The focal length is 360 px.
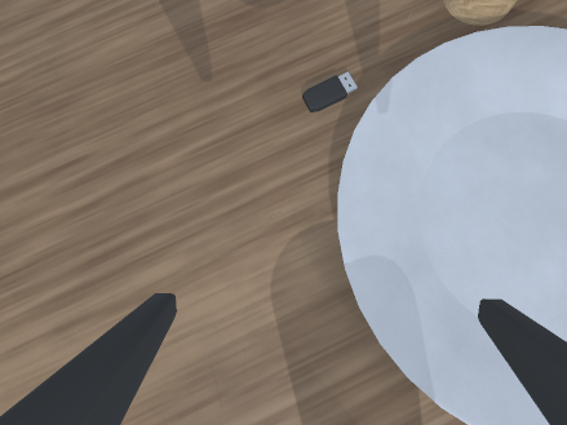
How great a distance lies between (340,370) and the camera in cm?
22.7

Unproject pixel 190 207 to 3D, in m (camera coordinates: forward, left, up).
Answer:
(0.252, 0.063, 0.005)

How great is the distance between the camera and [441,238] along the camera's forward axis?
22.8 centimetres

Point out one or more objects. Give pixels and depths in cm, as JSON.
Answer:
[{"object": "plug", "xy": [328, 92], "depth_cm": 24.5}, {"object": "plate", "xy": [557, 226], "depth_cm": 22.2}]

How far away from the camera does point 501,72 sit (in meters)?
0.231

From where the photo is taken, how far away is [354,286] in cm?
21.1

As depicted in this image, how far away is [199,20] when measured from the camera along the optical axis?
0.896 feet

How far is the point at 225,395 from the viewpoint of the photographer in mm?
232

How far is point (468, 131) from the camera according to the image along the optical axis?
236 millimetres

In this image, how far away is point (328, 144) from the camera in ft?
0.815

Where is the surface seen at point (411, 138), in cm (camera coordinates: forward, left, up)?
(23.3, -8.7, 5.1)
